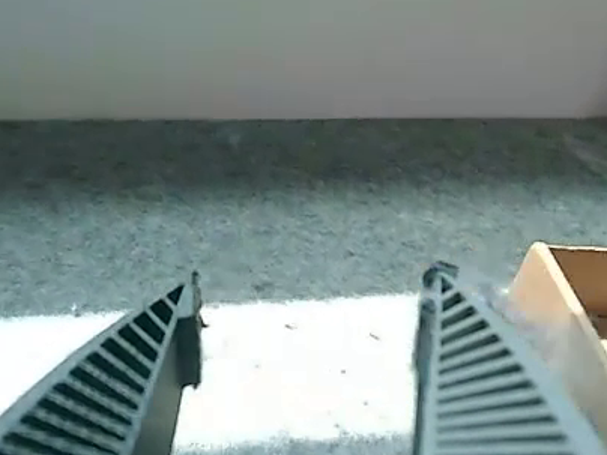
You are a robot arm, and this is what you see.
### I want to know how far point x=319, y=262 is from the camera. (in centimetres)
38.9cm

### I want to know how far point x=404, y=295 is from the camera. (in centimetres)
38.0cm

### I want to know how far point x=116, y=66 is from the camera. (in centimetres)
44.7cm

